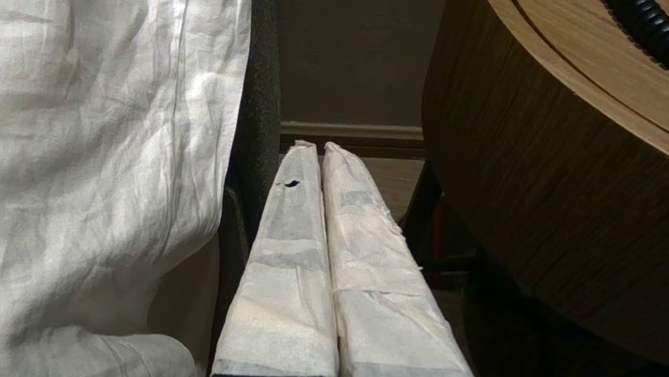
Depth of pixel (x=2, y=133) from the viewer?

about 16.8 centimeters

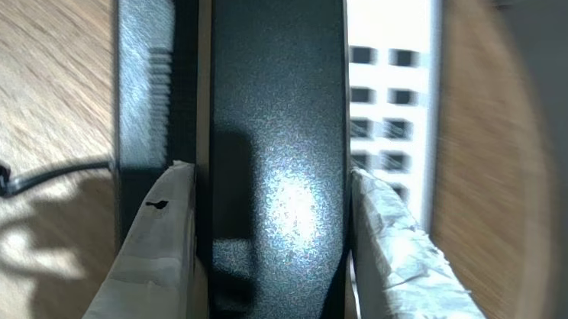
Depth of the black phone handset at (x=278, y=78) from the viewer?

about 10.3 centimeters

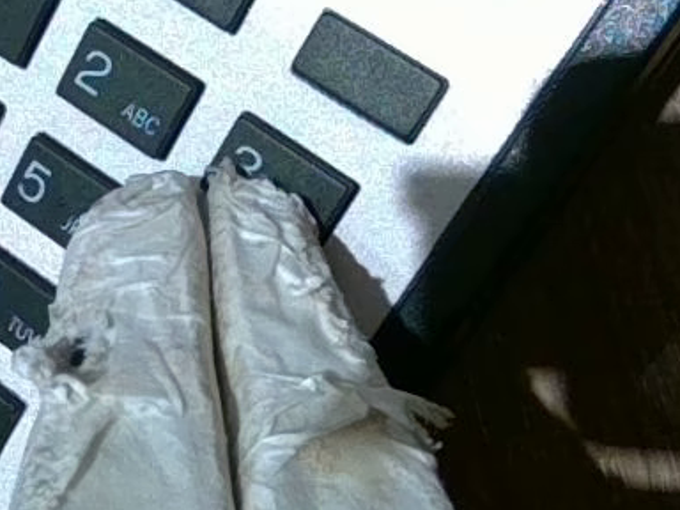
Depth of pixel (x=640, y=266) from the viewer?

about 15.7 centimeters

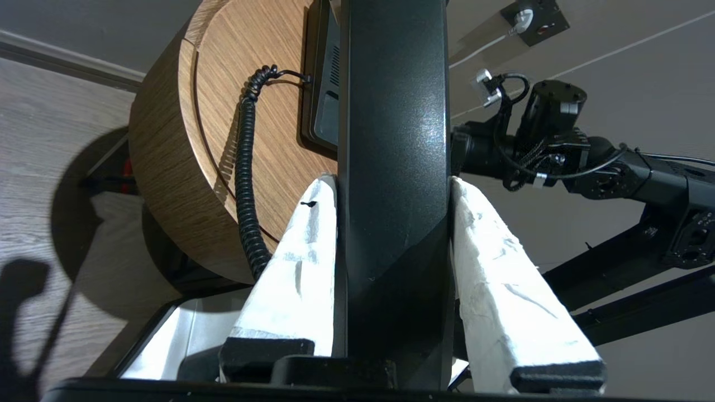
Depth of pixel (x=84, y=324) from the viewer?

about 73.3 centimeters

